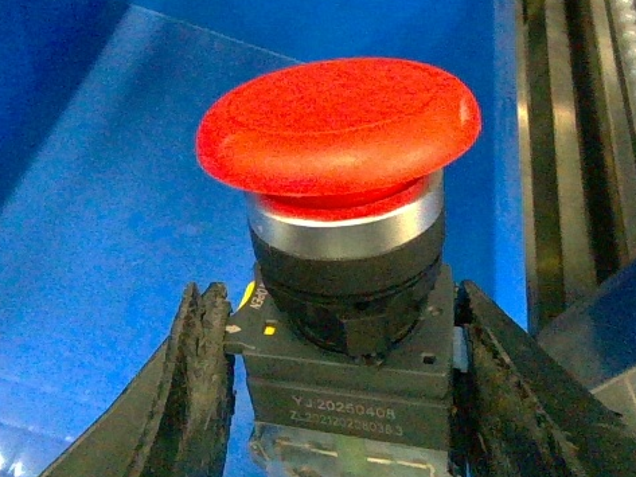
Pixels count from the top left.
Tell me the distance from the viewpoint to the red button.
approx. 67 millimeters
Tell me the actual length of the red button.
approx. 37 millimeters
